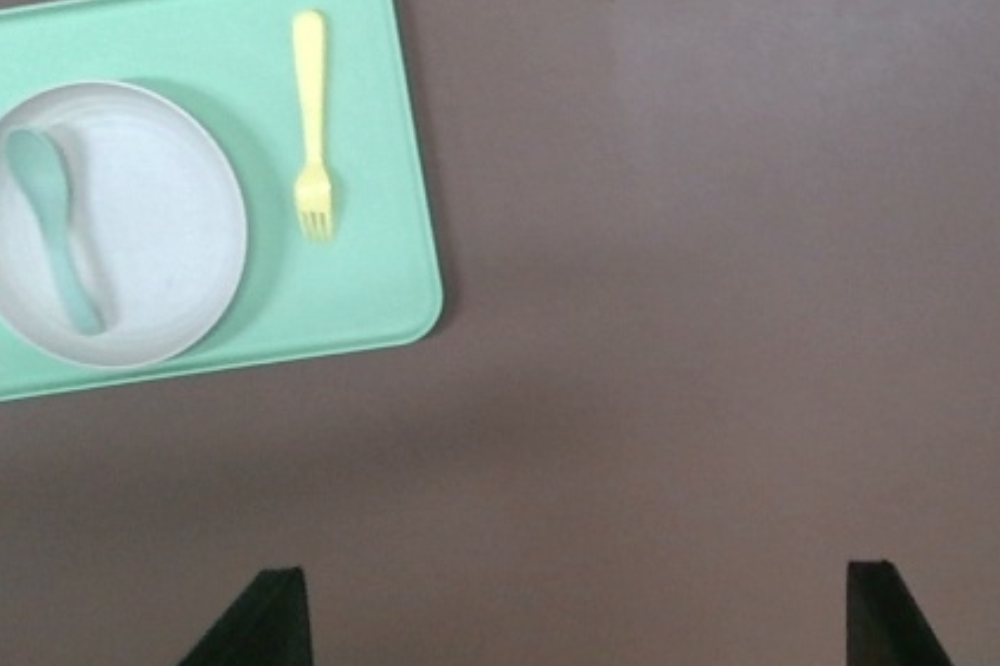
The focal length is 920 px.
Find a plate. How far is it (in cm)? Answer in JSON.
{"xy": [157, 206], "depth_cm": 63.4}
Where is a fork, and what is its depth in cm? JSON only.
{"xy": [310, 192], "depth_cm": 62.9}
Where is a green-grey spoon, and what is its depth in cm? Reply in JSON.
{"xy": [36, 164], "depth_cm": 62.8}
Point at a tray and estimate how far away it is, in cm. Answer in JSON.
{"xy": [204, 41], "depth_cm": 62.1}
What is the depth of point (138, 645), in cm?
68.4
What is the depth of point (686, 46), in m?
0.615
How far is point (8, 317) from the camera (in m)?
0.631
